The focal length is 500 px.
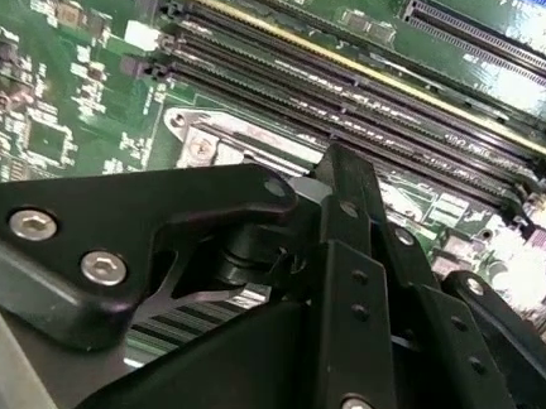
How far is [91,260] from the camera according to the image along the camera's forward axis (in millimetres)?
73

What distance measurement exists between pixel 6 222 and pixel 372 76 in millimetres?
126

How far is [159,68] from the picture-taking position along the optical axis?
0.537ft

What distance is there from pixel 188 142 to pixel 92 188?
100 mm

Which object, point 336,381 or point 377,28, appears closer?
point 336,381

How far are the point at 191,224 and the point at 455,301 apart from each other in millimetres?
53

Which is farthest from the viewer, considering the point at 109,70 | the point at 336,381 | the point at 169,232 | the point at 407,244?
the point at 109,70

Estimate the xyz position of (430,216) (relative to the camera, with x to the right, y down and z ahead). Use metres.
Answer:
(0.061, 0.005, 0.190)

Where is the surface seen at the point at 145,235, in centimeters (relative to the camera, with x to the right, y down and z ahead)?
(-2.0, 0.5, 8.2)

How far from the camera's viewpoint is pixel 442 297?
0.096m

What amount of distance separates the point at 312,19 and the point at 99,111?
0.086m

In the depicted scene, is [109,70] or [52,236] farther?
[109,70]

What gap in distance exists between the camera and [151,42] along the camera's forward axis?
15.8 centimetres

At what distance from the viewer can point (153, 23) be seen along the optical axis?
0.510 feet

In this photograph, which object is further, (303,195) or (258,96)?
(258,96)

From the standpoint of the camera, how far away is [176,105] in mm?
184

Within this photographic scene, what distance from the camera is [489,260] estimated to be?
7.70 inches

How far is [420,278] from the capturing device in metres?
0.106

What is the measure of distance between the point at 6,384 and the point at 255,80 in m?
0.124

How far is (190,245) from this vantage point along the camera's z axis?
0.316 ft

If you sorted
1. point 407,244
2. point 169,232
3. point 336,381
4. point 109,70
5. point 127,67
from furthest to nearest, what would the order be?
point 109,70 > point 127,67 > point 407,244 > point 169,232 > point 336,381

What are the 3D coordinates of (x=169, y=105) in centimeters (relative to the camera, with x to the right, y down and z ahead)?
(-3.7, -3.6, 18.4)

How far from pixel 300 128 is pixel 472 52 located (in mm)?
62
